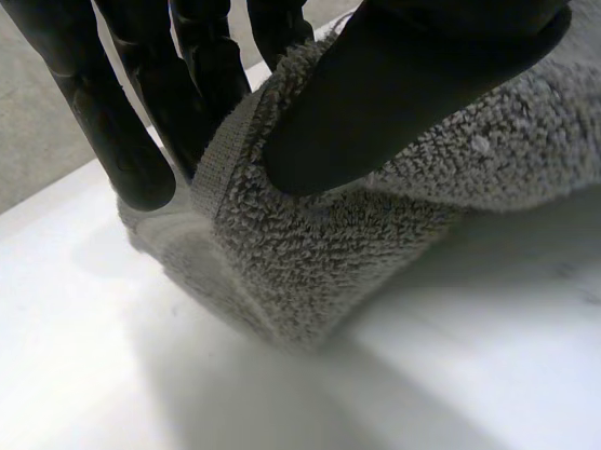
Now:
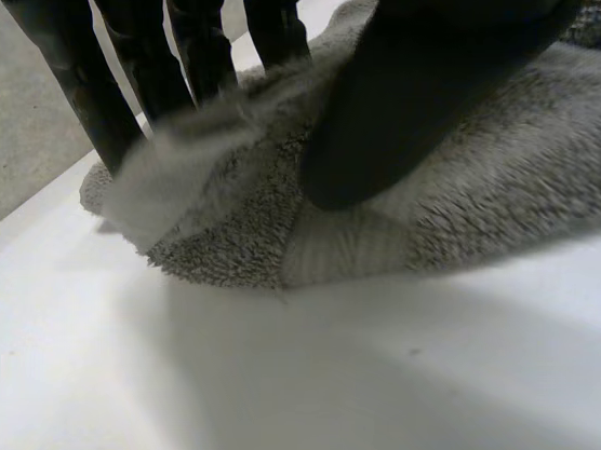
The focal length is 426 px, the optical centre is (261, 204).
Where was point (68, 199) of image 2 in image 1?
[88, 190]
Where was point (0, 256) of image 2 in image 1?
[29, 228]
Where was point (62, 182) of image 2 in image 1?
[92, 168]
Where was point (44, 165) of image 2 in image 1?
[77, 153]
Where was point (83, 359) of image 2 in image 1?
[62, 324]
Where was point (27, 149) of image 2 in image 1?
[65, 138]
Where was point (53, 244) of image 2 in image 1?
[67, 230]
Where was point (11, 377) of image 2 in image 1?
[18, 325]
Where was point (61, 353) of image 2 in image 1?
[51, 316]
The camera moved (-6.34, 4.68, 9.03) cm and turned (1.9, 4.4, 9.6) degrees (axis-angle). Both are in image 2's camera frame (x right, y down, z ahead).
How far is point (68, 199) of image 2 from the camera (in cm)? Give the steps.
Match in image 1: (88, 190)
Lens distortion: small
With the camera's turn undone = (88, 190) rotated by (-1.9, -4.4, -9.6) degrees = (50, 237)
Disparity in y = 237 − 199 = 38 px
Pixels from centre = 237 − 204 = 33 px
Depth = (focal length × move down − pixels from centre × move ahead) ÷ disparity = (426 × 4.68 − 33 × 9.03) ÷ 38 = (1993.68 − 297.99) ÷ 38 = 1695.69 ÷ 38 = 44.6 cm
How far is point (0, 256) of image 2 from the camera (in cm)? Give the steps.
Match in image 1: (29, 228)
Lens distortion: small
With the camera's turn undone = (29, 228) rotated by (-1.9, -4.4, -9.6) degrees = (-7, 287)
Disparity in y = 287 − 256 = 31 px
Pixels from centre = 287 − 204 = 83 px
Depth = (focal length × move down − pixels from centre × move ahead) ÷ disparity = (426 × 4.68 − 83 × 9.03) ÷ 31 = (1993.68 − 749.49) ÷ 31 = 1244.19 ÷ 31 = 40.1 cm
